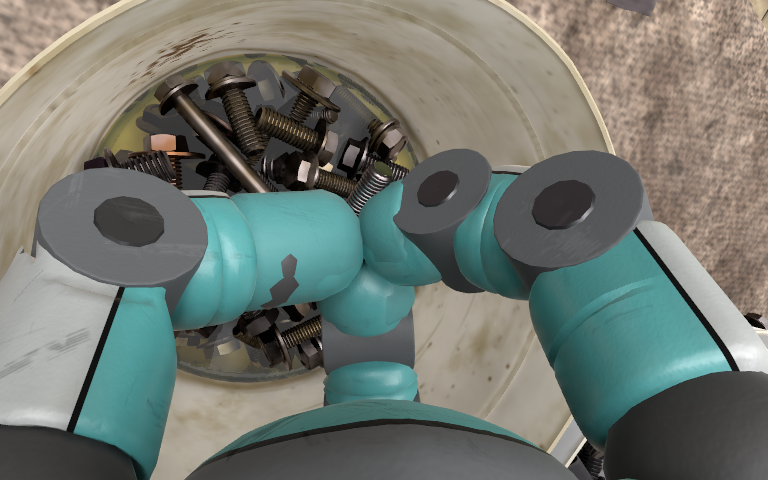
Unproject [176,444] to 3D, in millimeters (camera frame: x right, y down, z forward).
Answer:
(-63, 62, 163)

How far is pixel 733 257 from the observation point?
0.305 meters

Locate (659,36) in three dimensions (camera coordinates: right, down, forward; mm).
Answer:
(125, -92, 242)

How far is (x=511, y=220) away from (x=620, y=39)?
7.60 inches

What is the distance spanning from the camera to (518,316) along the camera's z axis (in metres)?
0.161

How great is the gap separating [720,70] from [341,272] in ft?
0.819

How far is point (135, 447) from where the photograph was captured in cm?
6.1

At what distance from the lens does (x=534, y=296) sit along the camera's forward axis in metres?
0.079

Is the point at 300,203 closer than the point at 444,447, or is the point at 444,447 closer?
the point at 444,447

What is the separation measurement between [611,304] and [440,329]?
125 mm

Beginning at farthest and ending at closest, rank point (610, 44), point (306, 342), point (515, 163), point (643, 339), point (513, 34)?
point (610, 44), point (306, 342), point (515, 163), point (513, 34), point (643, 339)

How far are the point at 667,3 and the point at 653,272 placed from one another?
223 mm

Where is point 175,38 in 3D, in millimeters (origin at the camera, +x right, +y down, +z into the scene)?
(-45, -43, 114)

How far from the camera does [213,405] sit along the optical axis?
185 mm

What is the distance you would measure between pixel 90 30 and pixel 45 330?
0.045 meters

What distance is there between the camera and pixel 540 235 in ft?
0.263

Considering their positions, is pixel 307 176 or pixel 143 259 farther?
pixel 307 176

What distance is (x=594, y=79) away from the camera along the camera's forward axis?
23.8cm

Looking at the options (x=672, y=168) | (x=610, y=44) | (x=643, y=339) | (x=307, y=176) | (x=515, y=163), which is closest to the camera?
(x=643, y=339)

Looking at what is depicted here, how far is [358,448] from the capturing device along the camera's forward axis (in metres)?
0.031

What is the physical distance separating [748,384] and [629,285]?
0.053 feet

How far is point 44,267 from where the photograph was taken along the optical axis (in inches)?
2.67
